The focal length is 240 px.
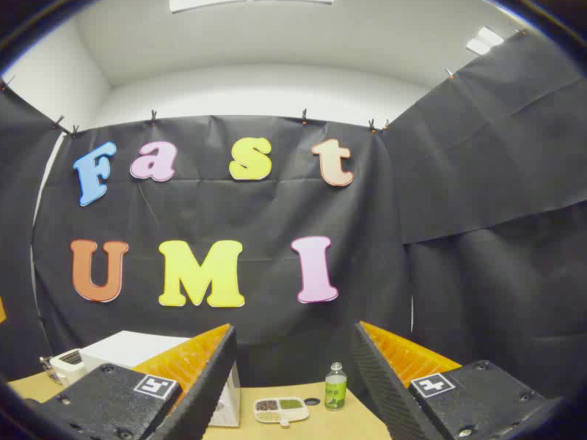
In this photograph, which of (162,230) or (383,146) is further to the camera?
(383,146)

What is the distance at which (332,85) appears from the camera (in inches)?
63.54

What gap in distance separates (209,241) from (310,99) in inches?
51.84

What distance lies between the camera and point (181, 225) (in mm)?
885

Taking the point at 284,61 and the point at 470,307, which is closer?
the point at 470,307

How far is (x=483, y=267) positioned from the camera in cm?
57.7

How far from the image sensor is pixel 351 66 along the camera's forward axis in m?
1.817

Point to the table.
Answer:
[343, 435]

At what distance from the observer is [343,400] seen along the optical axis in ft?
1.580

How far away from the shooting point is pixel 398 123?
1069 millimetres

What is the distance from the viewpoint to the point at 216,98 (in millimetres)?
1325

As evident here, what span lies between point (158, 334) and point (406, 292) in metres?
1.060

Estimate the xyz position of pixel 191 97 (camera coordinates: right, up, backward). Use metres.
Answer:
(-0.700, 0.982, -1.315)

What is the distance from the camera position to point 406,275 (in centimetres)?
92.0

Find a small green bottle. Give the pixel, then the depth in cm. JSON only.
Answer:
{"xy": [335, 388], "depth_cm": 48.3}

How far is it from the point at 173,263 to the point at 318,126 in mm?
1041

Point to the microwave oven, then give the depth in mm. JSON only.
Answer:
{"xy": [130, 351], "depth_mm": 440}

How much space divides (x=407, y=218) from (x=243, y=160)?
0.791 m

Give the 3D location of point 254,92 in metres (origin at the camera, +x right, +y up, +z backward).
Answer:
(-0.262, 1.007, -1.389)

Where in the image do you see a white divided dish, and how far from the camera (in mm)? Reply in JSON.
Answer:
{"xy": [281, 408], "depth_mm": 498}
